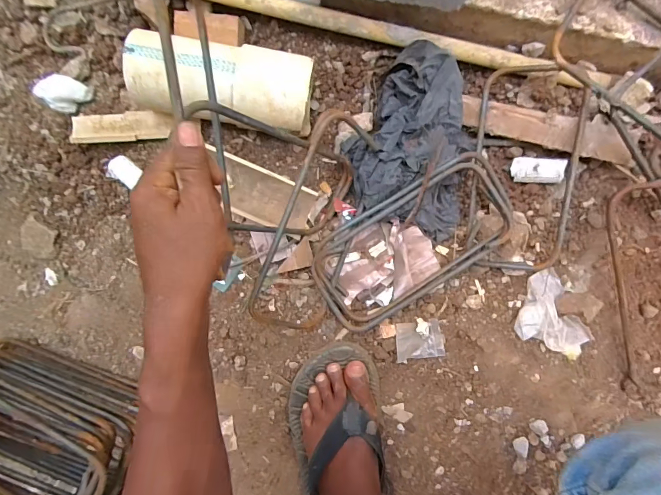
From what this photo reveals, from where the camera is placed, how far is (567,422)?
0.46 m

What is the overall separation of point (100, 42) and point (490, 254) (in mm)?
601

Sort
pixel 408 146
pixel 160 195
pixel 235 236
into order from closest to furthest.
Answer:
pixel 160 195 < pixel 408 146 < pixel 235 236

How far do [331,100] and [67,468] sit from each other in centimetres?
63.0

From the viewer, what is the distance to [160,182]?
0.825ft

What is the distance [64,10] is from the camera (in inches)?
19.44

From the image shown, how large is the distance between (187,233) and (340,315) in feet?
0.87

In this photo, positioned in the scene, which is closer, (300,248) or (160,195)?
(160,195)

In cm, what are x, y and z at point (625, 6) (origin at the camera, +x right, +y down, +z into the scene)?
(33.2, -27.2, 41.6)

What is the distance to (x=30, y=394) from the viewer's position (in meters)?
0.41

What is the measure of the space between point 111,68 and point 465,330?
0.59 m

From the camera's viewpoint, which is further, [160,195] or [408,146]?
[408,146]

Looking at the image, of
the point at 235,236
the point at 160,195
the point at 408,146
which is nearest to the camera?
the point at 160,195

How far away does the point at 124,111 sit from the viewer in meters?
0.50

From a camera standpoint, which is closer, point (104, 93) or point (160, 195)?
point (160, 195)

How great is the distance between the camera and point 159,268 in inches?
9.61

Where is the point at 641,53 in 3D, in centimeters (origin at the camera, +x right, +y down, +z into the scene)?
(36.4, -22.7, 43.2)

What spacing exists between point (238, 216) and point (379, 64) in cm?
28.4

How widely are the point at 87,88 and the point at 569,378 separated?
72.5cm

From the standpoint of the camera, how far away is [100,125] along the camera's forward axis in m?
0.49

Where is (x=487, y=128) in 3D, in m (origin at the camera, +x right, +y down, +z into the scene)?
(0.200, -0.153, 0.473)

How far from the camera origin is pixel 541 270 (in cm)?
47.2

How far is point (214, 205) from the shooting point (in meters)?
0.25
